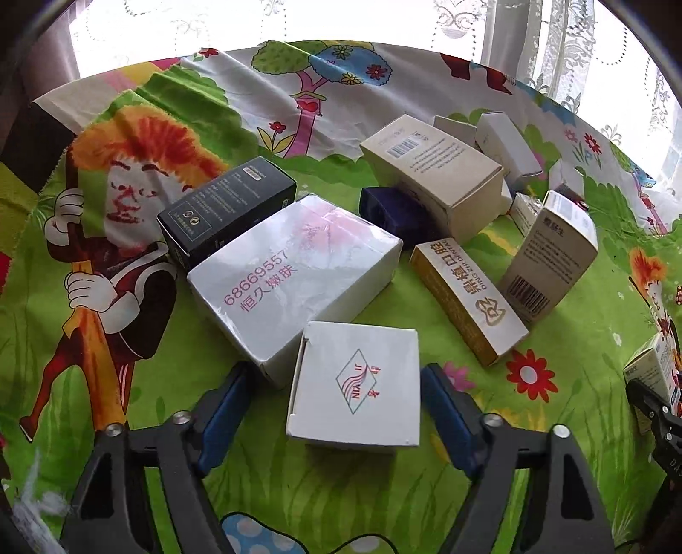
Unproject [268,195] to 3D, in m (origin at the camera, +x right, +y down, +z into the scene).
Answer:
(-0.041, -0.059, 0.146)

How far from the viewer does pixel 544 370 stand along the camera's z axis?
11.7 centimetres

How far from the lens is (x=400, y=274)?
15.6cm

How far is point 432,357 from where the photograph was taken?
0.125 m

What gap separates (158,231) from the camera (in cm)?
14.3

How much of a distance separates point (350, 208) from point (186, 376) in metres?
0.162

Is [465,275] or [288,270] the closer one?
[288,270]

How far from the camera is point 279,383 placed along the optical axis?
10.9 centimetres

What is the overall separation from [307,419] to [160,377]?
100mm

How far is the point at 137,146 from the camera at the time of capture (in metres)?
0.118

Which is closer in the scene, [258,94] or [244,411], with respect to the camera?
[244,411]

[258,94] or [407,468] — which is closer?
[407,468]

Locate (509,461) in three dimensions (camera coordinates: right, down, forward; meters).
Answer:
(0.048, 0.046, 0.050)

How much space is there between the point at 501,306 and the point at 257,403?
0.136m

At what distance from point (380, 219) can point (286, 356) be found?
11.1cm

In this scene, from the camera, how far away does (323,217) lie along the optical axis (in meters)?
0.135

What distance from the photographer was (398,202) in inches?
6.39
